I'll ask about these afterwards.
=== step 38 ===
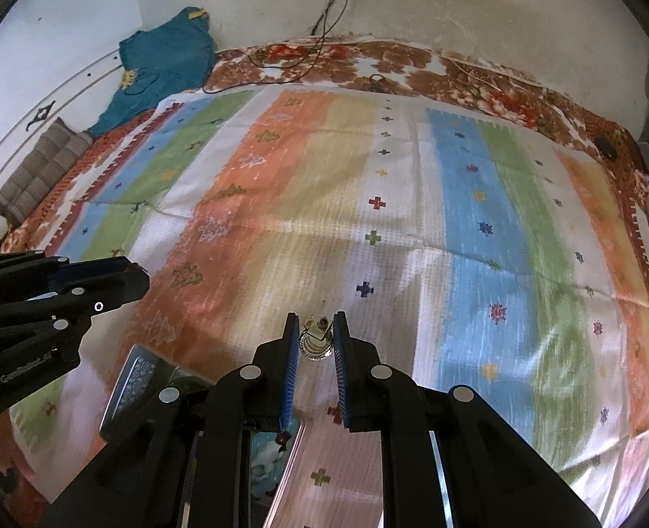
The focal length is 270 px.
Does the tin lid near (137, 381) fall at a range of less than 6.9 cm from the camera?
no
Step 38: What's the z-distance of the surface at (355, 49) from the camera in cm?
Somewhere near 60.8 cm.
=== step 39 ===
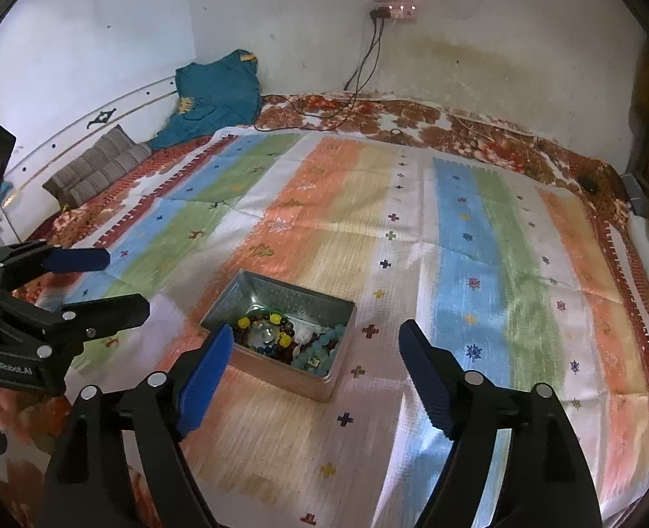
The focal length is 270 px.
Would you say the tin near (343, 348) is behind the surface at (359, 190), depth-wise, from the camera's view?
no
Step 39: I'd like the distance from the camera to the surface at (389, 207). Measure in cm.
It's 47.9 cm away.
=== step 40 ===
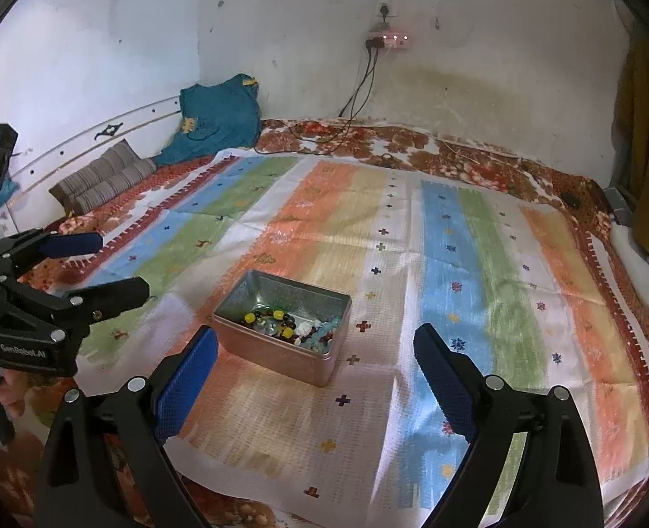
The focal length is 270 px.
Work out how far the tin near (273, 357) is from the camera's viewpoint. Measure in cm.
Maybe 27.4 cm.
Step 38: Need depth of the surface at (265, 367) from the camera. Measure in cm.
Looks like 8.3 cm.
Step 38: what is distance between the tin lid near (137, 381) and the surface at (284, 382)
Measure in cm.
About 17.0 cm apart.
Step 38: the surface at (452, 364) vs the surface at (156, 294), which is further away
That would be the surface at (156, 294).
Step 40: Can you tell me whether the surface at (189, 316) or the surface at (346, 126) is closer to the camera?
It's the surface at (189, 316).
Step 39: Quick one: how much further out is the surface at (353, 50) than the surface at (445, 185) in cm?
Depth difference is 22.9 cm.
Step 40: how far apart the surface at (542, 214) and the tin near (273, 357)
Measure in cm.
It's about 86.9 cm.
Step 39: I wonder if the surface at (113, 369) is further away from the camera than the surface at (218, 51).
no
